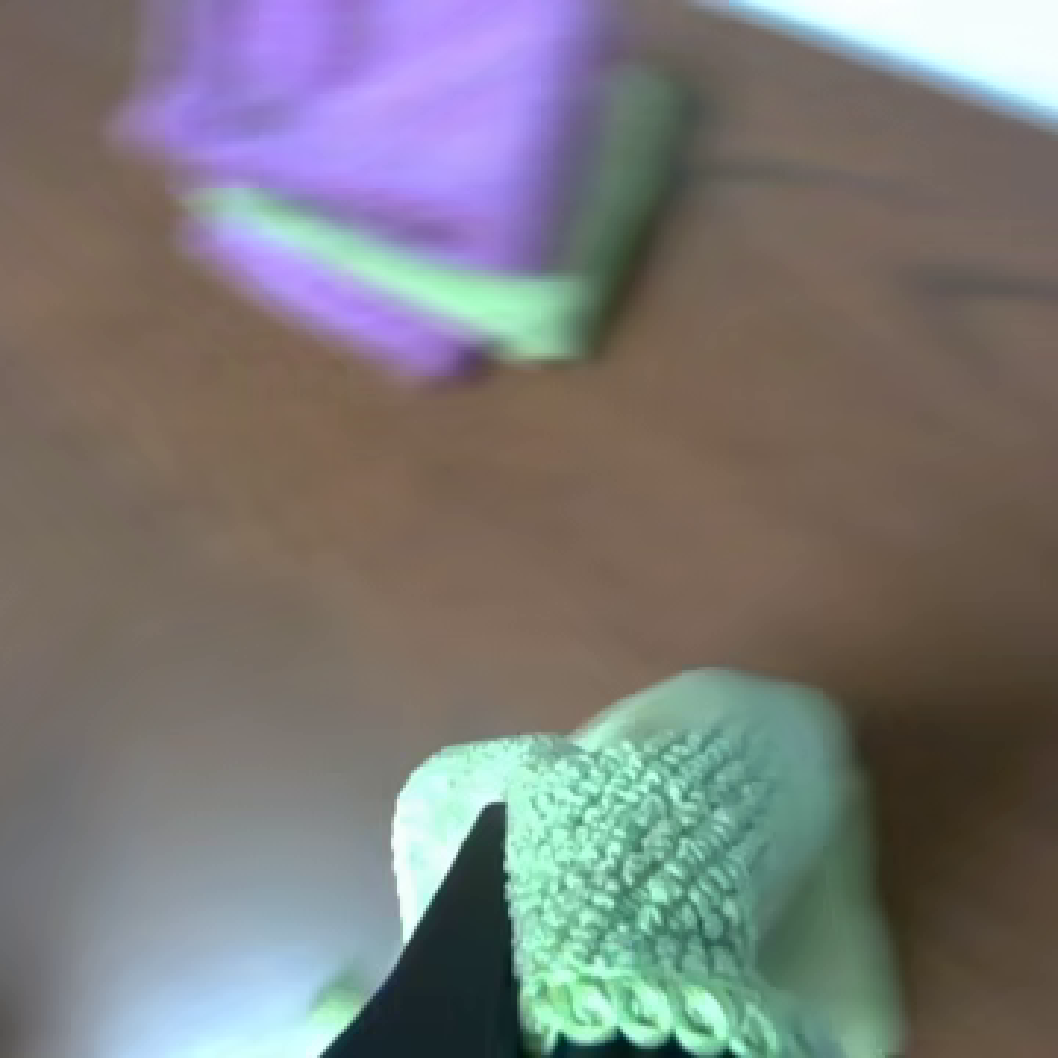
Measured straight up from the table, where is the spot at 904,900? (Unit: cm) around 0.0 centimeters
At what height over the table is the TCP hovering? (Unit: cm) around 22.1 centimeters
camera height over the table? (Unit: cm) around 32.0 centimeters
